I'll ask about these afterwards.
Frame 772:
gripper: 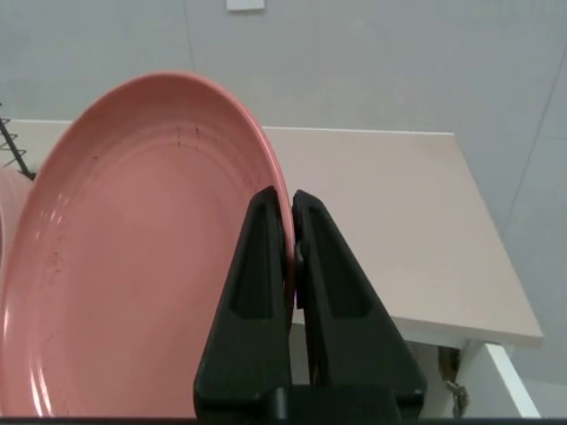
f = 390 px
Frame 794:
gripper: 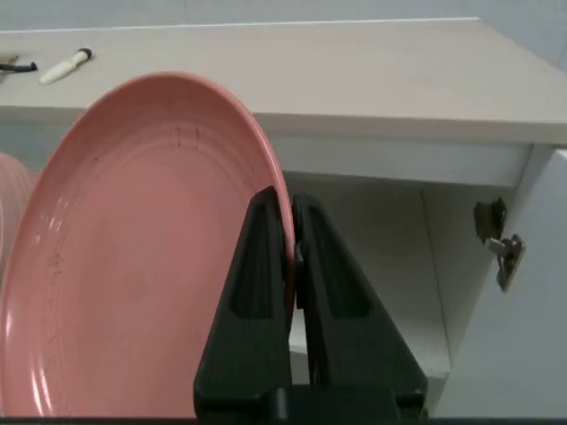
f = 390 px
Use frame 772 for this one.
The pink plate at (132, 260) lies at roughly 0.17 m from the camera.
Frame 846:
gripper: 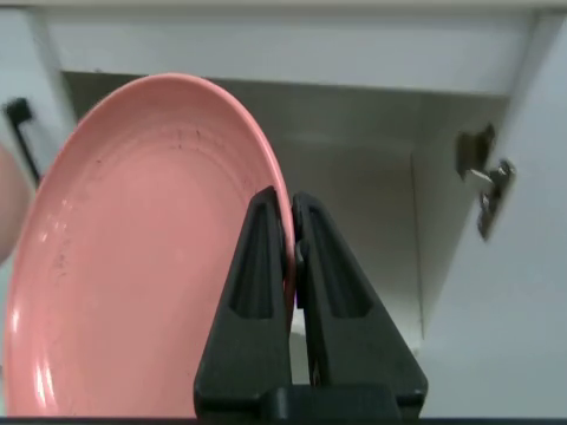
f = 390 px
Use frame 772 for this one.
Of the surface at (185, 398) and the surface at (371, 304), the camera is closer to the surface at (371, 304).
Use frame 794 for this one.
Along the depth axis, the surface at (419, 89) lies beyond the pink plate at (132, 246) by 0.23 m.
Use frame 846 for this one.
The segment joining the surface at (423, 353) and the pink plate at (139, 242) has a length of 0.36 m.
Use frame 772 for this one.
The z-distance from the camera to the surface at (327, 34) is 0.84 m.
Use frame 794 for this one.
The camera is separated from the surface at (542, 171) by 0.33 m.
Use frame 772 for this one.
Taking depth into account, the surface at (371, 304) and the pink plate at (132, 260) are 0.12 m apart.
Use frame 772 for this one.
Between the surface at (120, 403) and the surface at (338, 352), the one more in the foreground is the surface at (338, 352).
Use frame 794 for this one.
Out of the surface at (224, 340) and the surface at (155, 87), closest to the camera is the surface at (224, 340).
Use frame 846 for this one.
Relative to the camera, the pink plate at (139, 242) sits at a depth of 0.17 m.
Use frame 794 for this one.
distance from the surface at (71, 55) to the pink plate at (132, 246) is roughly 0.63 m
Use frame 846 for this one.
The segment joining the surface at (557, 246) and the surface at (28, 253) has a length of 0.27 m.
